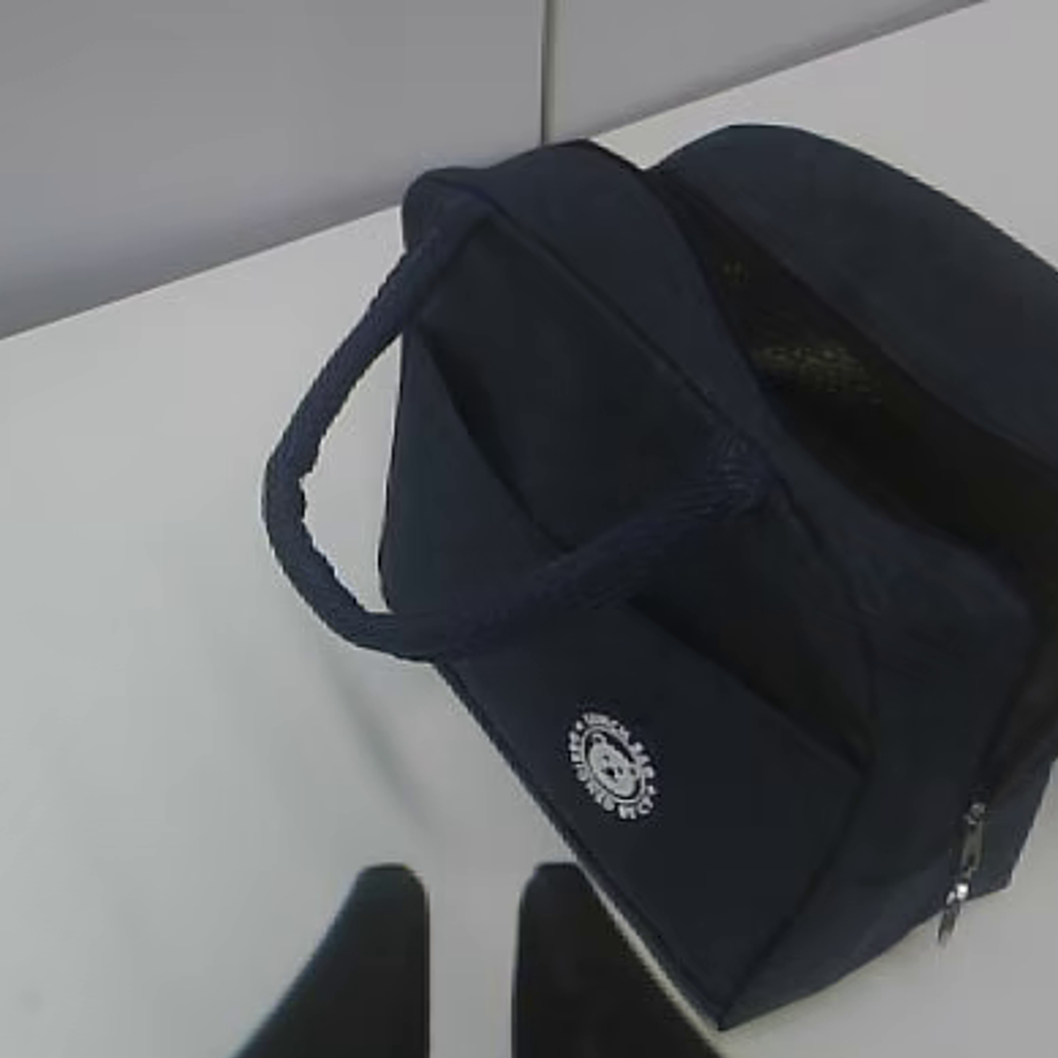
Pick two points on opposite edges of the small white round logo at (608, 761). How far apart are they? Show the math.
Real size ≈ 3.4 cm
Endpoints: (574, 721), (652, 812)
Size in the image = sqrt((652 - 574)^2 + (812 - 721)^2) = 120 px
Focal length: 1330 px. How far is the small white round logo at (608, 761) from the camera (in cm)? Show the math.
Depth = focal length * real size / size in the image = 1330 * 3.4 / 120 = 37.7 cm
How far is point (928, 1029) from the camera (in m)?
0.414
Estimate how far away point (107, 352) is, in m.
0.607
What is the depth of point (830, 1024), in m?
0.417
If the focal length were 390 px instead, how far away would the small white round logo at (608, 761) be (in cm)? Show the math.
Depth = focal length * real size / size in the image = 390 * 3.4 / 120 = 11.1 cm
